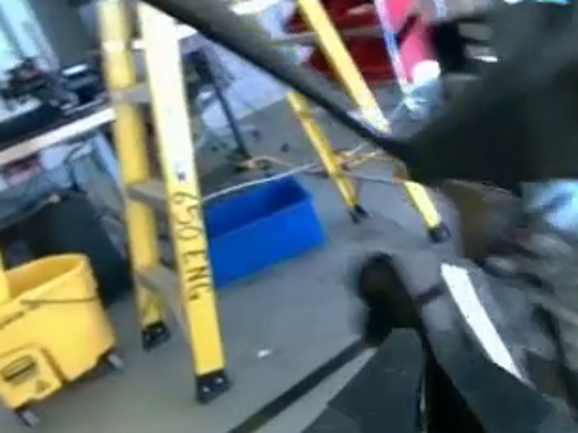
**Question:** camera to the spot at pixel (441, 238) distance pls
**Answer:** About 219.4 centimeters.

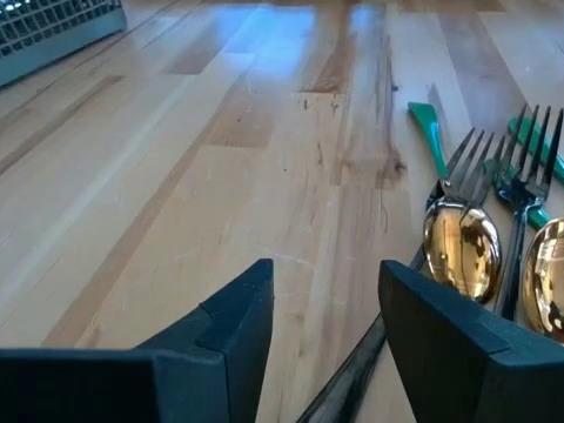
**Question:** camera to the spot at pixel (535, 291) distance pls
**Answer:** About 13.9 centimeters.

